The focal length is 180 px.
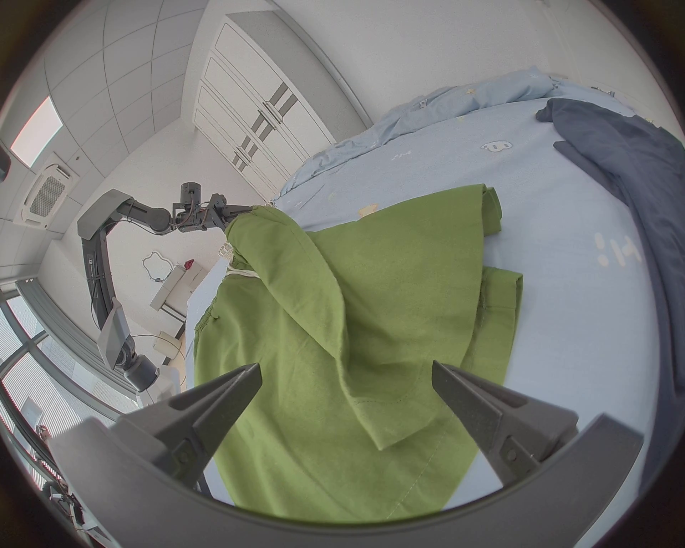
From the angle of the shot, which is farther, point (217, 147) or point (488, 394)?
point (217, 147)

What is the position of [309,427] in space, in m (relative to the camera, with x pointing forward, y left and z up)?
(0.106, 0.023, -0.107)

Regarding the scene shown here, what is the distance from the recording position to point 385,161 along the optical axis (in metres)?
0.417

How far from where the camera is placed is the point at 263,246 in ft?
0.888

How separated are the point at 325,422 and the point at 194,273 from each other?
11.508 ft

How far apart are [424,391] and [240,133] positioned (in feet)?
7.633

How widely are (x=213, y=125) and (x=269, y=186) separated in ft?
3.395

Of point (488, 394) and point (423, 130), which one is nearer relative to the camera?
point (488, 394)

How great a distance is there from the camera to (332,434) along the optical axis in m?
0.097

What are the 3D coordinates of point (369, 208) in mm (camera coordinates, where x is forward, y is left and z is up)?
(295, -46, 109)

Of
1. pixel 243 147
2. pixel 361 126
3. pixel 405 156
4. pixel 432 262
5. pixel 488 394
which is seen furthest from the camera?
pixel 243 147

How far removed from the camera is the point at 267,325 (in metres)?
0.215

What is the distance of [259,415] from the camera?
0.419 feet

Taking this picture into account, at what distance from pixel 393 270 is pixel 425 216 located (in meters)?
0.052

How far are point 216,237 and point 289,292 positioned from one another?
339.1cm

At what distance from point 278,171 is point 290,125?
613 mm

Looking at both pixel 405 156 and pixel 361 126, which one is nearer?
pixel 405 156

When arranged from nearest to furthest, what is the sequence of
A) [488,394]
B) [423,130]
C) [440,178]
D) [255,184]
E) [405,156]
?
[488,394]
[440,178]
[405,156]
[423,130]
[255,184]

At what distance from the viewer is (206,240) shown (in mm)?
2695

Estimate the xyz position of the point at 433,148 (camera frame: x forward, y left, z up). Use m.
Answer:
(0.317, -0.192, 0.264)

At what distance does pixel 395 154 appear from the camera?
412 millimetres

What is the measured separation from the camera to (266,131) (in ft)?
4.451

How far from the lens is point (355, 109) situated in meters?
1.308
